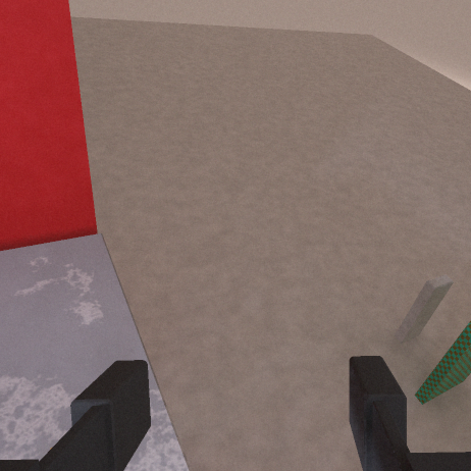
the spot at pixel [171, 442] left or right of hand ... left
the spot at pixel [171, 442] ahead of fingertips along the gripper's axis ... 9.0 inches
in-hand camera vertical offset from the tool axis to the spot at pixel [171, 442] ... 6.1 inches down
